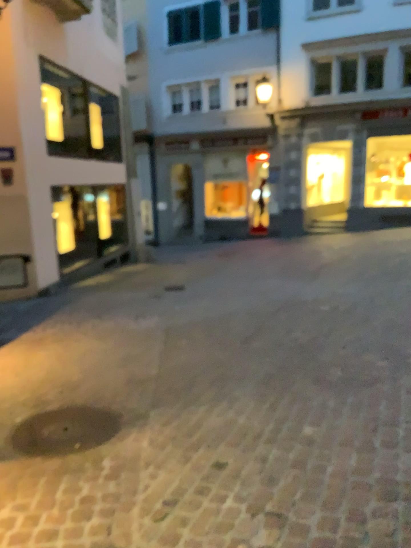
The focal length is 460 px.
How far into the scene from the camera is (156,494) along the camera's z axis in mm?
2242

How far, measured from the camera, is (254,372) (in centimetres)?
373

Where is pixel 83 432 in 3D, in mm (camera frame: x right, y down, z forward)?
(-775, 1052, 2963)

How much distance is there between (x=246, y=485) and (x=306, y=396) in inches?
42.6

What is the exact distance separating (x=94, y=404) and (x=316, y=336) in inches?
86.5

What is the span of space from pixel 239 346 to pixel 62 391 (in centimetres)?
168

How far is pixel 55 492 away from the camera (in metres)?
2.31

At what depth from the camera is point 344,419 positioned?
2752 mm

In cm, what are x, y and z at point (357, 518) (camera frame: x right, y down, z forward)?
(63, 103, 190)

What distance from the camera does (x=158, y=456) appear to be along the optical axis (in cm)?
260

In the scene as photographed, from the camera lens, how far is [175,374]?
3.90 metres

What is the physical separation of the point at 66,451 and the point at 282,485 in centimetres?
131

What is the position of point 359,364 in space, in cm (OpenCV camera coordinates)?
(121, 75, 360)

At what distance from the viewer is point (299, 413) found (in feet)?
9.57

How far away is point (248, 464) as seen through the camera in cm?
240

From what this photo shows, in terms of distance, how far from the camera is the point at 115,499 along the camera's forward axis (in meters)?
2.24
